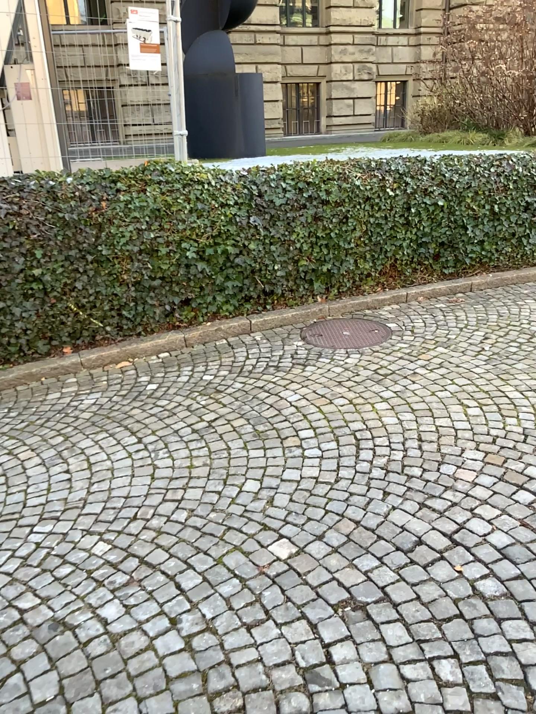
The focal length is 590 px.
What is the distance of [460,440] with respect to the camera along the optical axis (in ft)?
10.5

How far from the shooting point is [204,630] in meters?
2.12

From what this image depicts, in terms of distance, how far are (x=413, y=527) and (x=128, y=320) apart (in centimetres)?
310

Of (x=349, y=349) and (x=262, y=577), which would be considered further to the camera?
(x=349, y=349)

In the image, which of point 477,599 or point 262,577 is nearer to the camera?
point 477,599

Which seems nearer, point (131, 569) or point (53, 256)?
point (131, 569)

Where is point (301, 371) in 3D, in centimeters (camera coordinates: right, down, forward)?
(25, 16, 425)

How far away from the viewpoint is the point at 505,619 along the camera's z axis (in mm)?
2086

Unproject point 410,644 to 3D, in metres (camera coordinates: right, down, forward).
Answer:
(0.49, 1.00, 2.01)

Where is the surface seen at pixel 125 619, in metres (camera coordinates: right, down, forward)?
(-0.52, 1.00, 2.20)

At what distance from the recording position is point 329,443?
10.8 ft

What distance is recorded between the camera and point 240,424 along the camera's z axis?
3598 millimetres

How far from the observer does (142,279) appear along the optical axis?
16.0 ft

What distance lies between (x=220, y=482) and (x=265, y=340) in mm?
1982

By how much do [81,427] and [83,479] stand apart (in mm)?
661

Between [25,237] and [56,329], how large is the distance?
74 cm

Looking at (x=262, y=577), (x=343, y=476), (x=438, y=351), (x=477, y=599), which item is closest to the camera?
(x=477, y=599)

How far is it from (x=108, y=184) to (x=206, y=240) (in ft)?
2.92

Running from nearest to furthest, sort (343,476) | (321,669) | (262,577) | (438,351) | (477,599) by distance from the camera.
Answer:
1. (321,669)
2. (477,599)
3. (262,577)
4. (343,476)
5. (438,351)

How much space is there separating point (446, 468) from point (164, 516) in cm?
141

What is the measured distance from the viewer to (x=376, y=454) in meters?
3.15

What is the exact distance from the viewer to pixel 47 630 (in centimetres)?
219

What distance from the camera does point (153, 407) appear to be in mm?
3908
